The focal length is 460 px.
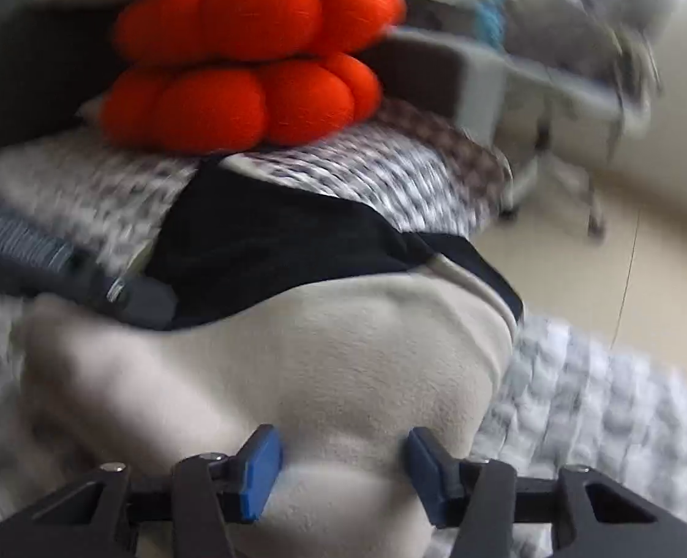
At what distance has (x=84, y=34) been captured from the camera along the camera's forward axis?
0.573m

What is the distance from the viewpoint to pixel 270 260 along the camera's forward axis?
0.221 metres

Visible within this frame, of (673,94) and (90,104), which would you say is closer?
(90,104)

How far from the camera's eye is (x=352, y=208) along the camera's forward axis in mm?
250

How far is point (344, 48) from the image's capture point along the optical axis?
510mm

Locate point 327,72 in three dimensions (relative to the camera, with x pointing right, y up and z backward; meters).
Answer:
(-0.019, 0.256, -0.524)

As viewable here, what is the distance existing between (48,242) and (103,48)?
681 millimetres

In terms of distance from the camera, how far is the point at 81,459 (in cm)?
16.6

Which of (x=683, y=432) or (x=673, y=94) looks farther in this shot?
(x=673, y=94)

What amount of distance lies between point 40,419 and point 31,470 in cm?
3.1

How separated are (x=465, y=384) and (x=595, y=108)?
4.152 feet

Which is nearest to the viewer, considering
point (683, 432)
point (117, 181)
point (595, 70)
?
point (683, 432)

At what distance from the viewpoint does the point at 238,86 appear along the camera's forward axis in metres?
0.473

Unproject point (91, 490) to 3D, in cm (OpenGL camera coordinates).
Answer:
(-5.2, -4.2, -7.5)

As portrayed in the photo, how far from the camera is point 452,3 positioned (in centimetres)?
133.4

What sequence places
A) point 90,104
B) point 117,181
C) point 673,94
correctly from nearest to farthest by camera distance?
point 117,181
point 90,104
point 673,94

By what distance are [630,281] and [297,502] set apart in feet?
4.441

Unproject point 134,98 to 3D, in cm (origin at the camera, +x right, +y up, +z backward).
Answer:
(-25.2, 22.8, -48.6)

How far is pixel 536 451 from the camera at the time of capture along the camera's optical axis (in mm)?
196

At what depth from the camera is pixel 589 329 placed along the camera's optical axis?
955mm

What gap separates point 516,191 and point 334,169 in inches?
40.30

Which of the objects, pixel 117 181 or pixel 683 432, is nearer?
pixel 683 432

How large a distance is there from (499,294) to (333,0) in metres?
0.406
